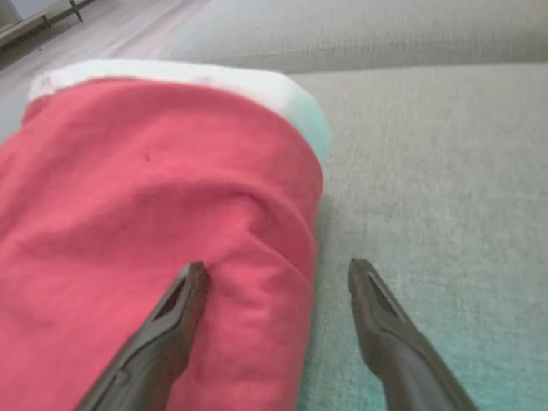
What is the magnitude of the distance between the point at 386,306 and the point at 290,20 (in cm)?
47.6

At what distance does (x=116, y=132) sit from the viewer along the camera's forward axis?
0.124 m

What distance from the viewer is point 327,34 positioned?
0.451 m

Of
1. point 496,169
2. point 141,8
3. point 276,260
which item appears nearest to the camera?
point 276,260

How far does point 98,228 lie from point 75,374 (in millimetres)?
44

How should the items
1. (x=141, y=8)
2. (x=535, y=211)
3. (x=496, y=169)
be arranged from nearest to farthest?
(x=535, y=211) < (x=496, y=169) < (x=141, y=8)

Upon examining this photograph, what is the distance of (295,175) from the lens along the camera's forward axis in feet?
0.384

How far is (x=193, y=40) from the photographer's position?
527 millimetres

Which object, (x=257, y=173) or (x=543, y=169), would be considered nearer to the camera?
(x=257, y=173)

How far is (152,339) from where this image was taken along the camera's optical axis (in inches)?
2.97

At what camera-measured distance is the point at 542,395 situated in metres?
0.091

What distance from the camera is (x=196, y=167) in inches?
4.33

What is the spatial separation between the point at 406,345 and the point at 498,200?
10.2 centimetres

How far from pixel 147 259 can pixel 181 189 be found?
25 millimetres

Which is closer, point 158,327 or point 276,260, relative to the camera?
point 158,327

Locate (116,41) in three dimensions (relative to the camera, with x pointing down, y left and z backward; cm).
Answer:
(-87.6, 84.5, -197.2)

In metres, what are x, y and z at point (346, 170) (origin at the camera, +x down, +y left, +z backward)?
(-0.017, -0.036, -0.178)

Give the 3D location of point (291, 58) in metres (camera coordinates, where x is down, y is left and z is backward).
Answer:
(-0.182, -0.021, -0.461)

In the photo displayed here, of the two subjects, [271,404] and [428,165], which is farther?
[428,165]

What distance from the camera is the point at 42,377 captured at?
0.295 feet

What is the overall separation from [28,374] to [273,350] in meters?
0.069

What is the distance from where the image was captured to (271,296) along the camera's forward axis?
0.096 metres

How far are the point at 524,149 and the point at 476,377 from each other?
119 millimetres
